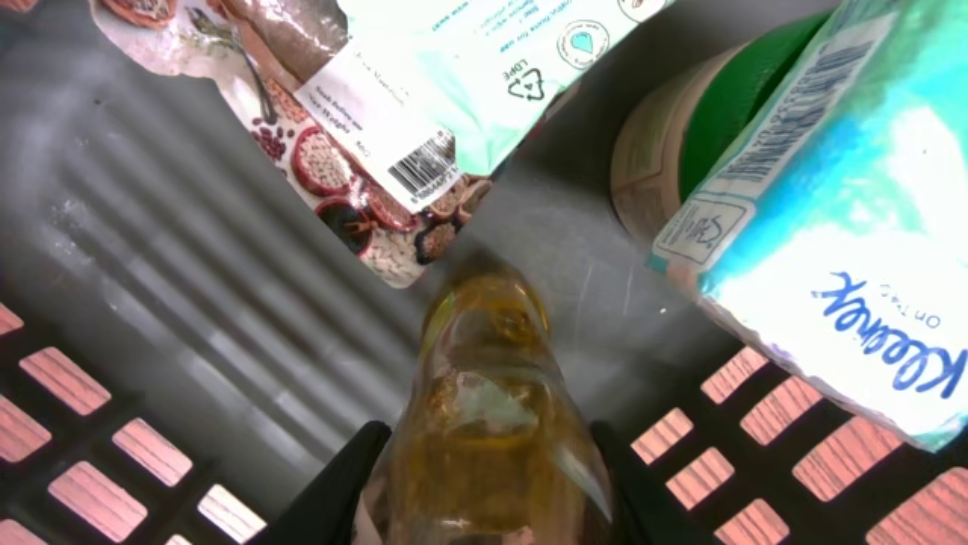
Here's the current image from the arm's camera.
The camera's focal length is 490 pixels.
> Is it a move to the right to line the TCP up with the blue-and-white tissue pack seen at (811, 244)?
Yes.
